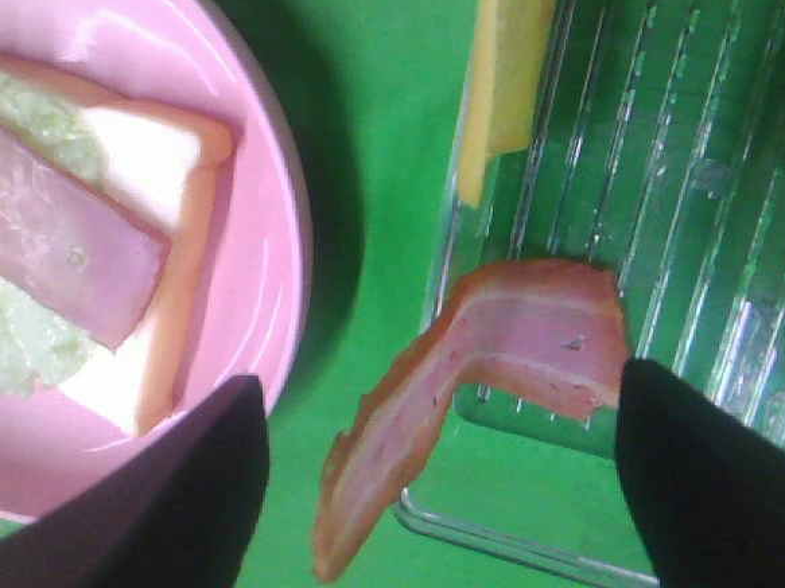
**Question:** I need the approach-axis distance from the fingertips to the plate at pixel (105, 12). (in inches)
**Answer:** It's 4.9 in.

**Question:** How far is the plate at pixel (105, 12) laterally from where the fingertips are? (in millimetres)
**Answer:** It comes to 100 mm left.

